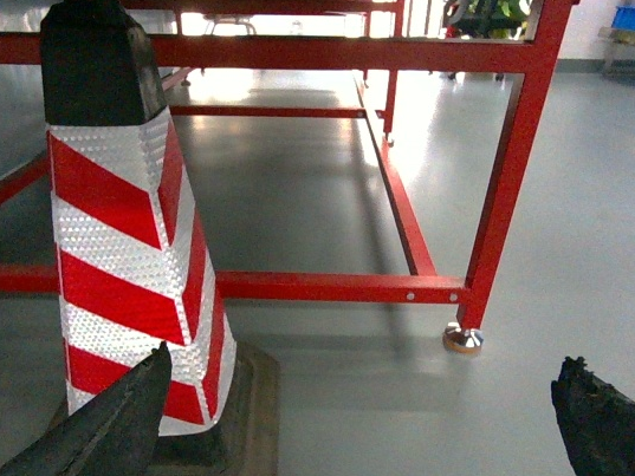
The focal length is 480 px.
The range from the camera to point [186, 452] is 628 mm.
Checking point [155, 193] against point [388, 157], the farther from the camera turns out to be point [388, 157].
Relative to the camera, point [67, 85] sits at a depth of 453 mm.
